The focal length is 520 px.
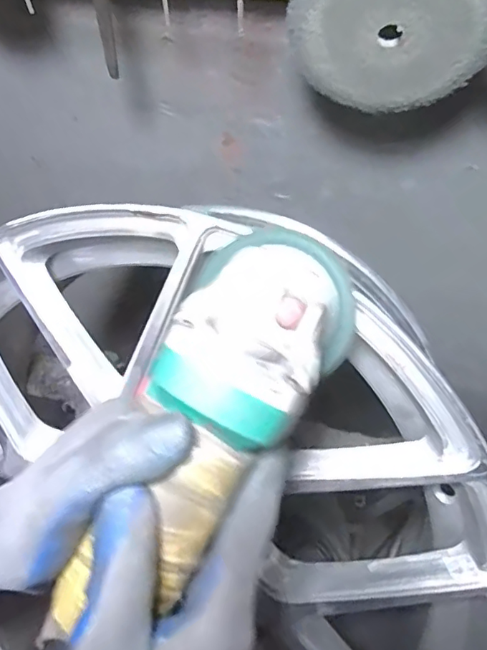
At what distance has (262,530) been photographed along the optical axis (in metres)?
0.244

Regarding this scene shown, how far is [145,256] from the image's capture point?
0.390 m

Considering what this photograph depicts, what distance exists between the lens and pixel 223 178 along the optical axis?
0.562 m

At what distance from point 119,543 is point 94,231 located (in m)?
0.211

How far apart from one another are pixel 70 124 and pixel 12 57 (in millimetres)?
91

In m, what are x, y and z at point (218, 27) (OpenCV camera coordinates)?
(-0.020, -0.245, 0.397)

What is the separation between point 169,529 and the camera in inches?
9.12

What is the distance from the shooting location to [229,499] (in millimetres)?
246

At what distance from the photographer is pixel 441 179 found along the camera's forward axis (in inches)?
19.94

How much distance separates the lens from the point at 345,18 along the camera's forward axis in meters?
0.313

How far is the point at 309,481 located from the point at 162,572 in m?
0.138

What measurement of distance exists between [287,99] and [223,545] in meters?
0.366

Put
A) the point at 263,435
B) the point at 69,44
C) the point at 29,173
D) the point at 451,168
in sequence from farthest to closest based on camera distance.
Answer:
the point at 29,173, the point at 451,168, the point at 69,44, the point at 263,435

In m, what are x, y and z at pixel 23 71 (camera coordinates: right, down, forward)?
(-0.218, -0.251, 0.472)

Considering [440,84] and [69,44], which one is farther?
[69,44]

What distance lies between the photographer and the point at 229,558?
0.236 metres

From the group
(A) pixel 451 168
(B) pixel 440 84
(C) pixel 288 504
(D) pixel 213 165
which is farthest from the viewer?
(C) pixel 288 504

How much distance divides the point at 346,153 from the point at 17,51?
0.331 metres

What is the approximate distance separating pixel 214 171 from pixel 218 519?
0.406 meters

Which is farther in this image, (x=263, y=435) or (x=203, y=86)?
(x=203, y=86)

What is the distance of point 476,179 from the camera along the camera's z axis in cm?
49.6

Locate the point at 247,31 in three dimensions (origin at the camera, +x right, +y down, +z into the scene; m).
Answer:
(0.003, -0.238, 0.393)

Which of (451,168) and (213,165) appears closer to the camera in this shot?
(451,168)
